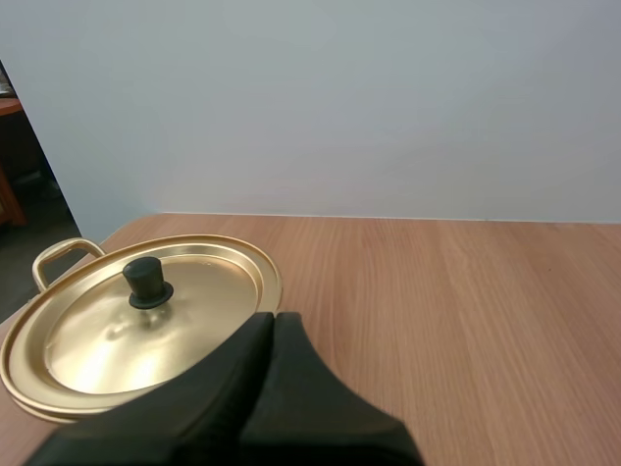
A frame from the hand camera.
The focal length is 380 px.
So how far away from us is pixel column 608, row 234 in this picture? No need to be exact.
0.43 m
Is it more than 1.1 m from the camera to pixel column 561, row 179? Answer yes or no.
No
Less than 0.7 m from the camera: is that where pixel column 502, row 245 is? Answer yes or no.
Yes
